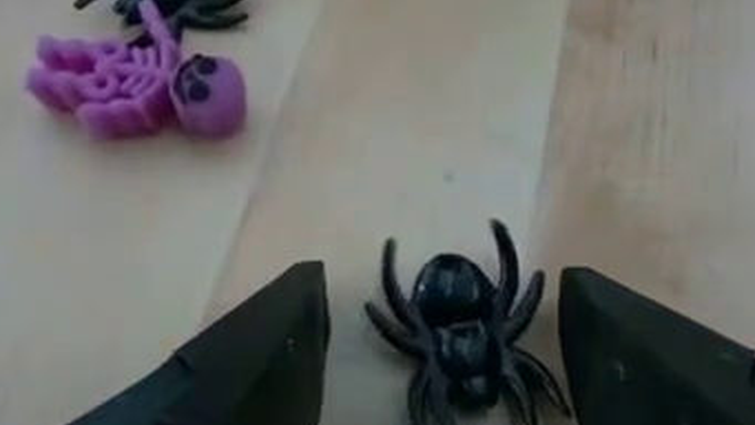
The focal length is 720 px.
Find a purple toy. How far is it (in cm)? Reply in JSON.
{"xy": [133, 91], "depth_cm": 11.3}
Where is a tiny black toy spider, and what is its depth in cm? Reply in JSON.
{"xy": [457, 328], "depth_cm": 10.6}
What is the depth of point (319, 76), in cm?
12.7
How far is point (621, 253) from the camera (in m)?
0.12
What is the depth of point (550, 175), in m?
0.12
